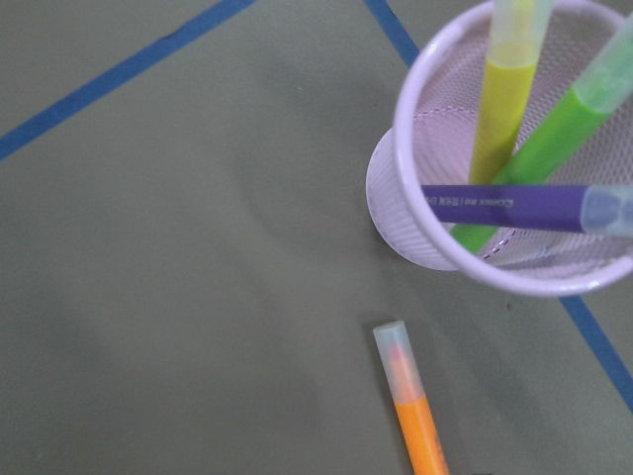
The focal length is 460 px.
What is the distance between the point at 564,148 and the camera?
0.504 feet

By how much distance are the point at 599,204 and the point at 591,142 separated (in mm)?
53

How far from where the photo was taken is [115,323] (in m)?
0.226

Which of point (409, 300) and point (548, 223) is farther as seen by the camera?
point (409, 300)

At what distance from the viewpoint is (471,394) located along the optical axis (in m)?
0.230

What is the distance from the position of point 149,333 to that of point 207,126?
0.107 meters

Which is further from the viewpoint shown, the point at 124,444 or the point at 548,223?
the point at 124,444

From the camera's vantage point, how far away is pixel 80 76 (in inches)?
9.08

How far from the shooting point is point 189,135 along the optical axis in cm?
23.1

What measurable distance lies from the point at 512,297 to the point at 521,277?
0.108m

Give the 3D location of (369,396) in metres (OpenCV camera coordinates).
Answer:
(0.026, 0.078, 0.228)

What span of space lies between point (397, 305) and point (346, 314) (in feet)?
0.085

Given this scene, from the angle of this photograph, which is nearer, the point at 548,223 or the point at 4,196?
the point at 548,223

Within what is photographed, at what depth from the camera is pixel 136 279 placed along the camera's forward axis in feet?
0.745

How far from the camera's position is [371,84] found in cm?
23.5

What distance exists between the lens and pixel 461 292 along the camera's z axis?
0.761 feet

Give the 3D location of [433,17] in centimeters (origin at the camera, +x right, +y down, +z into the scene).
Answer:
(6.1, -11.5, 23.7)

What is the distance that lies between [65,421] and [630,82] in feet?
0.879

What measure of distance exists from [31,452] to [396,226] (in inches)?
8.18

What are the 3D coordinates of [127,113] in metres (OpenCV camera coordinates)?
(-0.095, -0.063, 0.230)

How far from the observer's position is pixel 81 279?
22.6 centimetres
